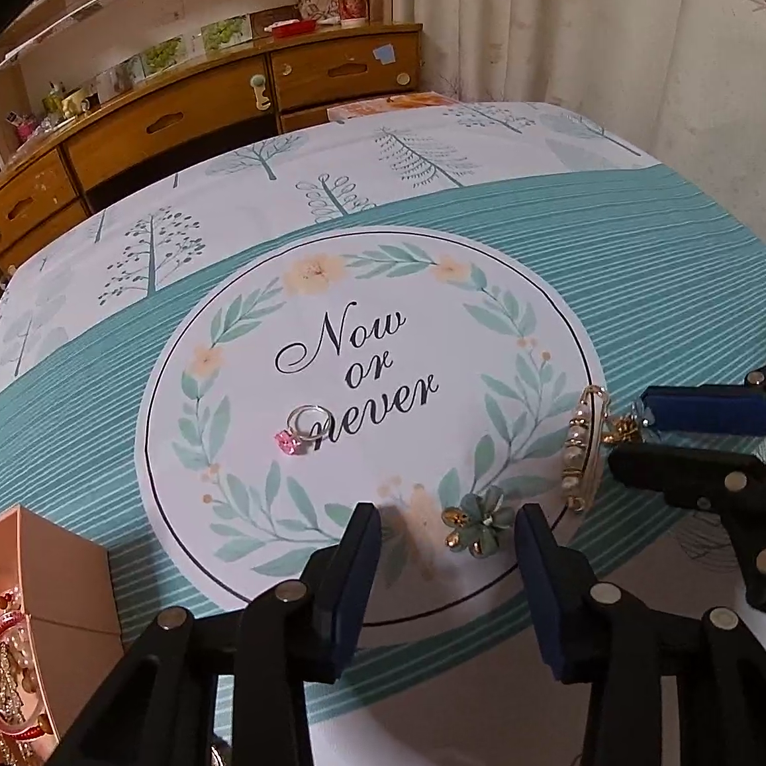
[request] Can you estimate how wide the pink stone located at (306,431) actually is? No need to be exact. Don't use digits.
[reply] Twenty-three millimetres.
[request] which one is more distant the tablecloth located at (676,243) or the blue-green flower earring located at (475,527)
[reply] The tablecloth.
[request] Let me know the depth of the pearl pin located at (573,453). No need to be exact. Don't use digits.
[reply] One hundred forty-one millimetres.
